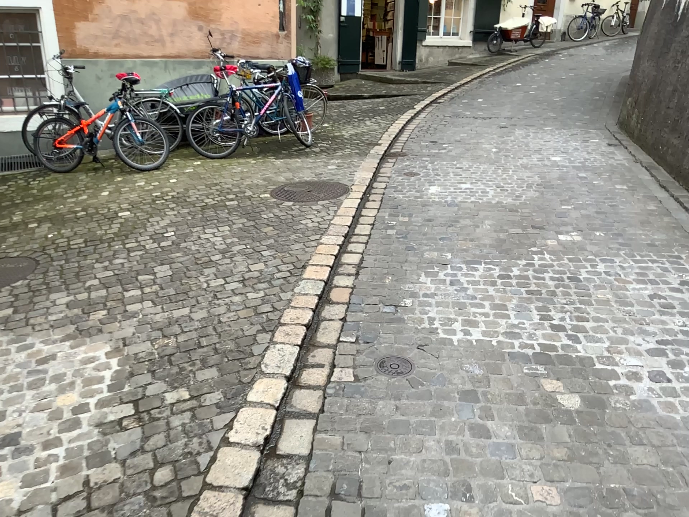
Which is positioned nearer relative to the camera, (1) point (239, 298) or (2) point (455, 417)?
(2) point (455, 417)

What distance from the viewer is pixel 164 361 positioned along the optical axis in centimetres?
268

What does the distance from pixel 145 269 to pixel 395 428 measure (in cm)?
223

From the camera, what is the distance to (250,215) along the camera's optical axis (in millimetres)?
4711

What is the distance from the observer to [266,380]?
251 centimetres

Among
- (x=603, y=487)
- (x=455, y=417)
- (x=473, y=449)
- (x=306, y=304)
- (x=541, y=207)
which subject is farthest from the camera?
(x=541, y=207)

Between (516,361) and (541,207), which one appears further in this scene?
(541,207)

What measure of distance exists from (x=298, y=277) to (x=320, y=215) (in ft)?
3.99

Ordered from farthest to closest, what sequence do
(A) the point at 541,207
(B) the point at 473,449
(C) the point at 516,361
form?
(A) the point at 541,207 > (C) the point at 516,361 > (B) the point at 473,449

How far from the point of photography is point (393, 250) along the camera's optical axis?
13.1 feet

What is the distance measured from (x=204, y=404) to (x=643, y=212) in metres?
3.89

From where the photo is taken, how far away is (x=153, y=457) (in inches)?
81.2

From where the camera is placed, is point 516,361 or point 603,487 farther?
point 516,361

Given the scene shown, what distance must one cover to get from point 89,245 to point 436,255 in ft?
8.44

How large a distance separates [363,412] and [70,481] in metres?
1.10

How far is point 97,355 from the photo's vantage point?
9.05 ft

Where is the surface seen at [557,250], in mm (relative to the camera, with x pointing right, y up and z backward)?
(1494, 57, -3916)

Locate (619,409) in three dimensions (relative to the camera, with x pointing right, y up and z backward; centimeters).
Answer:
(114, -61, -233)

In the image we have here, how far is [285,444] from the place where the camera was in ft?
7.10

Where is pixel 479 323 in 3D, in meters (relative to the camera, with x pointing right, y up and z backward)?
(0.74, -0.34, -3.01)

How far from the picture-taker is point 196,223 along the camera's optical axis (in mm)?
4590

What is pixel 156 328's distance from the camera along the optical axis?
118 inches

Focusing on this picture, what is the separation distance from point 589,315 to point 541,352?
533 millimetres
